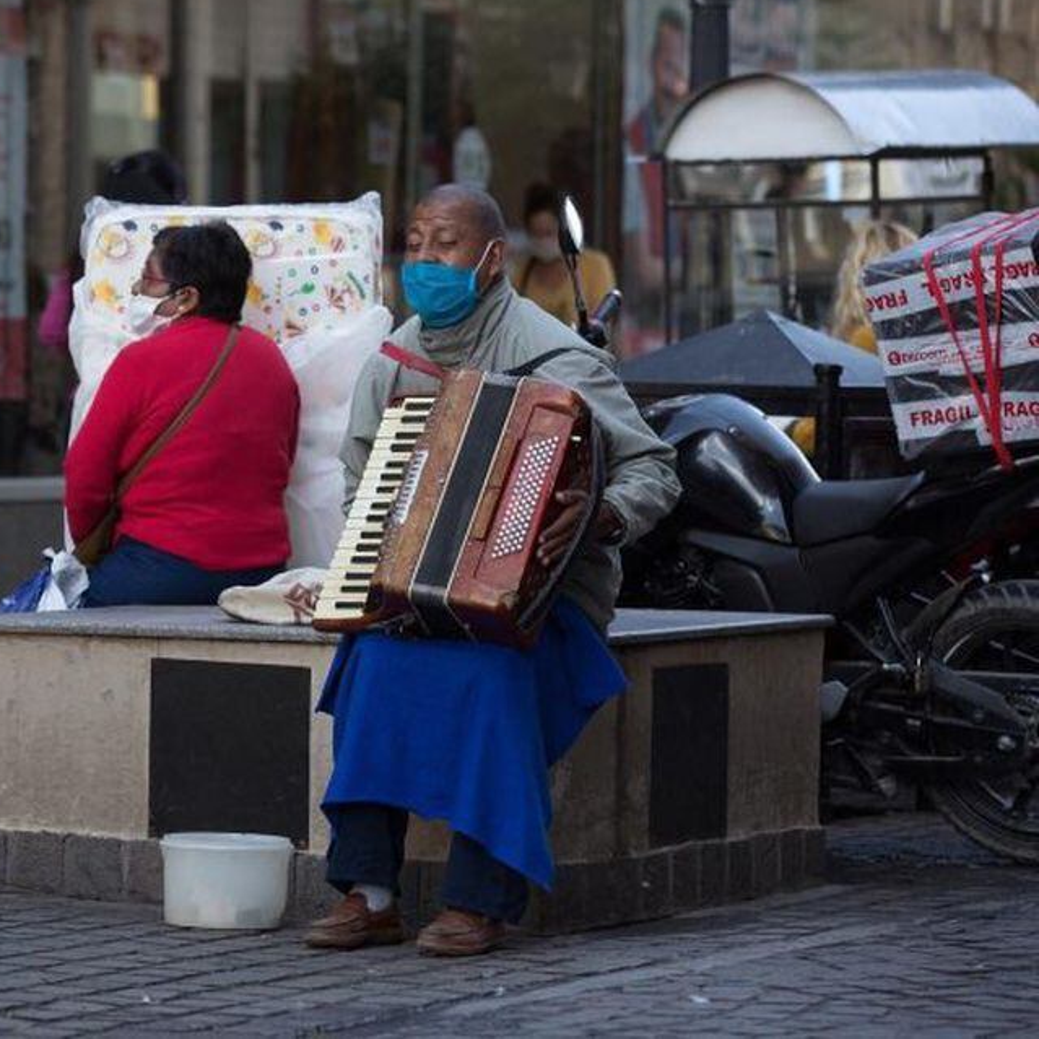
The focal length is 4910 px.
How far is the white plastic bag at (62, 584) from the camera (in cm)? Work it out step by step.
Opposite edges: (63, 550), (63, 610)
Real size: about 15.5 cm
Size in the image = 610 - 550 = 60 px
Depth = focal length * real size / size in the image = 4910 * 15.5 / 60 = 1268.4 cm
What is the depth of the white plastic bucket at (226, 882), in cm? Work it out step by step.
Opposite edges: (162, 881), (290, 881)
Real size: about 28.4 cm
Size in the image = 290 - 162 = 128 px
Depth = focal length * real size / size in the image = 4910 * 28.4 / 128 = 1089.4 cm
